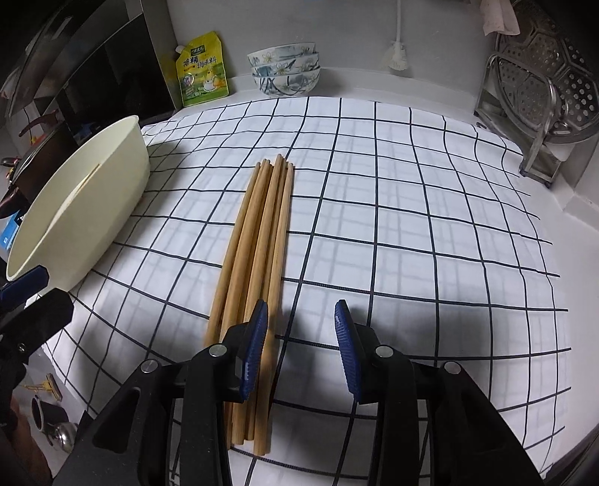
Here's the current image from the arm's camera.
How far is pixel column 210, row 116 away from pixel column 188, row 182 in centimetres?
17.1 cm
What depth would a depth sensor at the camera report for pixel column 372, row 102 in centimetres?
24.5 cm
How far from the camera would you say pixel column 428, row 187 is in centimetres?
19.0 cm
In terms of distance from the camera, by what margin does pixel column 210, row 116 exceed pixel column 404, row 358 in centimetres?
23.7 cm
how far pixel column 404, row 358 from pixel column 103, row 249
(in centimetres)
26.5 cm
